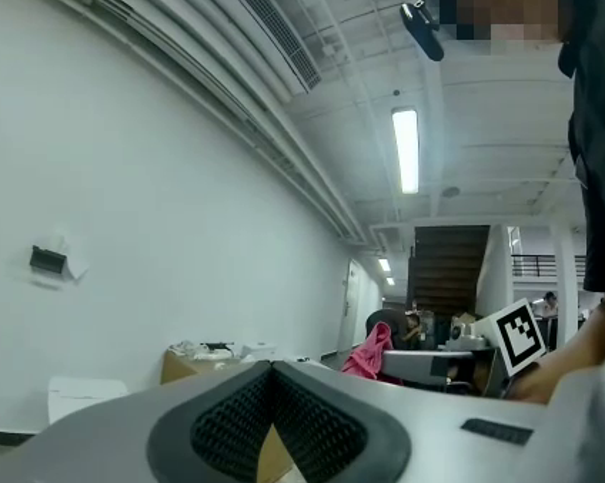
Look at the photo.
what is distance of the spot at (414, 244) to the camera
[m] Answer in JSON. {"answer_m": 3.7}
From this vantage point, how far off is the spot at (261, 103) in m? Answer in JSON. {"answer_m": 1.5}
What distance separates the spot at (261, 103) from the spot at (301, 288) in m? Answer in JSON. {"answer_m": 2.1}
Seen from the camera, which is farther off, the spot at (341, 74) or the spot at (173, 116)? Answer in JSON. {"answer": "spot at (341, 74)"}
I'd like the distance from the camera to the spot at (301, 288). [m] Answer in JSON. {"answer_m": 2.7}
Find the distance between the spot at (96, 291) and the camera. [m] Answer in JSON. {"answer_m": 0.8}
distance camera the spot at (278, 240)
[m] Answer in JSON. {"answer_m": 2.3}
